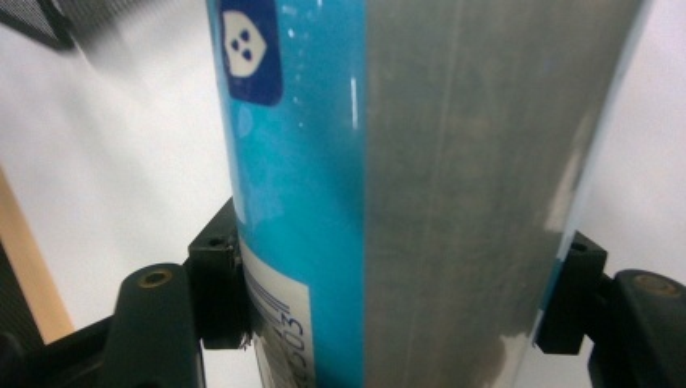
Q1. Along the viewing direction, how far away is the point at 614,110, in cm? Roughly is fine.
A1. Around 18cm.

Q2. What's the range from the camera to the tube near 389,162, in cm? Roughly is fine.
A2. Close to 4cm.

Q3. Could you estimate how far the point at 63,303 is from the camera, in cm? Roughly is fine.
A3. Looks like 20cm.

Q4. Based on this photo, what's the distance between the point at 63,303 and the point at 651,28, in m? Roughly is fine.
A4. I get 0.36m.

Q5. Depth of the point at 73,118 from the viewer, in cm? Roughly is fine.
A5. The depth is 21cm.

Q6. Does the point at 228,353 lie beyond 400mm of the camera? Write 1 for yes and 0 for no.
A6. 0

